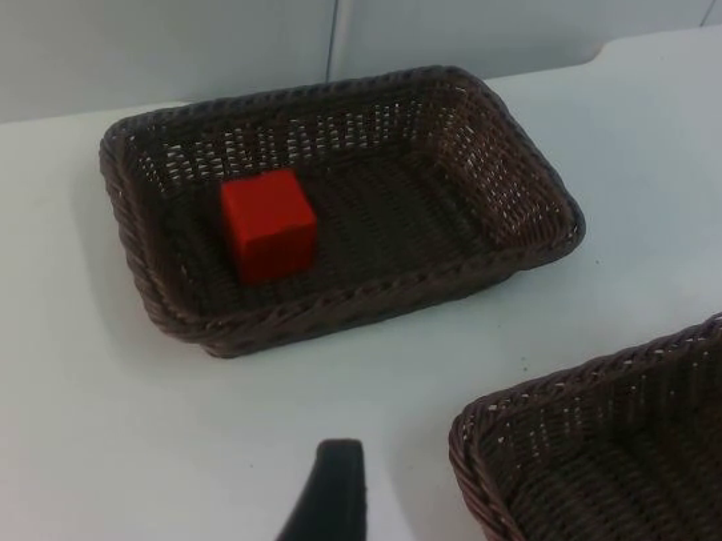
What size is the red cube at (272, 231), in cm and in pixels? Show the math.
True size ≈ 7.0 cm
Edges: (258, 174), (284, 276)
Size in the image = sqrt((284 - 258)^2 + (276 - 174)^2) = 105 px
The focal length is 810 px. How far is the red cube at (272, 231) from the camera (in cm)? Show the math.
Depth = focal length * true size / size in the image = 810 * 7.0 / 105 = 54.0 cm
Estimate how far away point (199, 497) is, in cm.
46.8
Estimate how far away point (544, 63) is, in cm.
79.3
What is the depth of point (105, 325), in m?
0.535
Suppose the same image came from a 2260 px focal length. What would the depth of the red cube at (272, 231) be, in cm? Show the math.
Depth = focal length * true size / size in the image = 2260 * 7.0 / 105 = 150.7 cm
